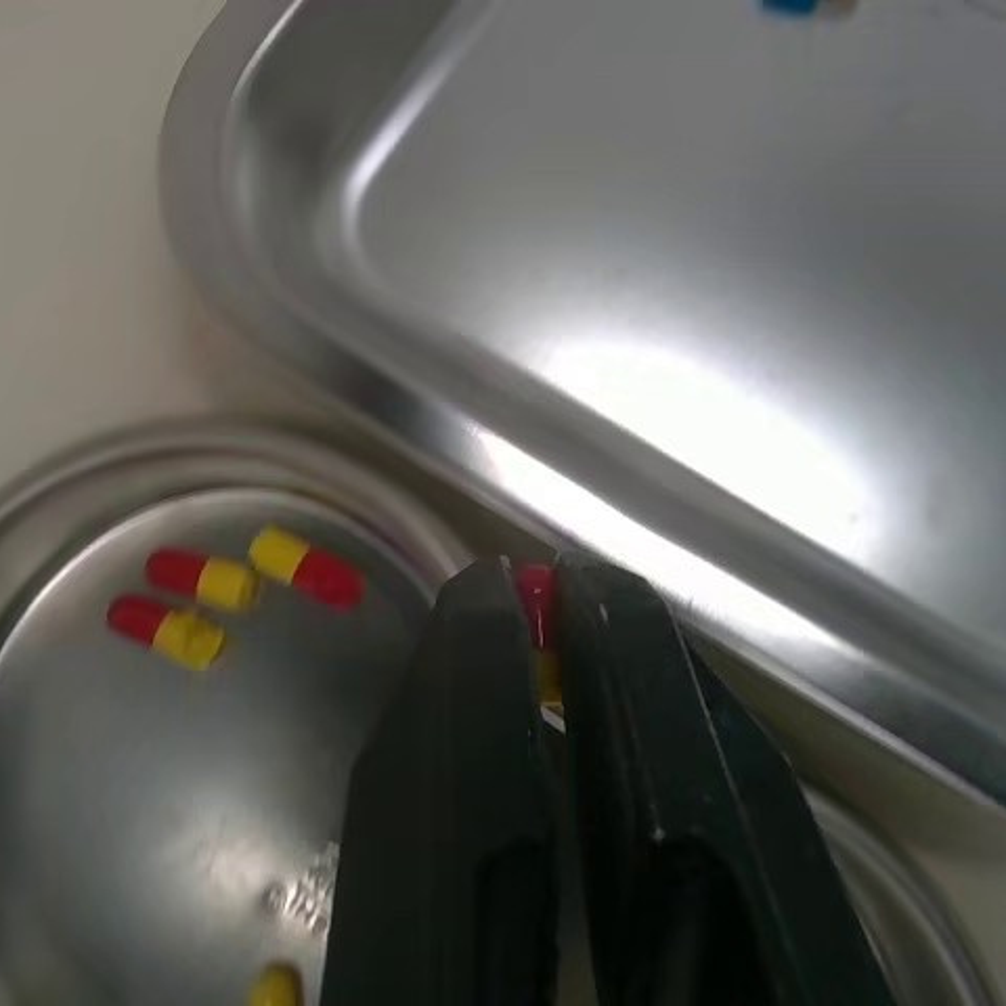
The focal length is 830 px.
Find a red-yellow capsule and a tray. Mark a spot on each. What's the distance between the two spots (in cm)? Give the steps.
Red-yellow capsule: pixel (225, 585), depth ≈ 13.9 cm
Tray: pixel (738, 292), depth ≈ 15.8 cm
Gap across the image ≈ 10.8 cm
Depth gap = 15.8 - 13.9 = 1.9 cm
Total distance = √(gap across the image² + depth gap²) = √(10.8² + 1.9²) = 11.0 cm
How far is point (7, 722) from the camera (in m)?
0.14
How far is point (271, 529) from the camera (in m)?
0.14
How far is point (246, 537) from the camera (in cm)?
14.2
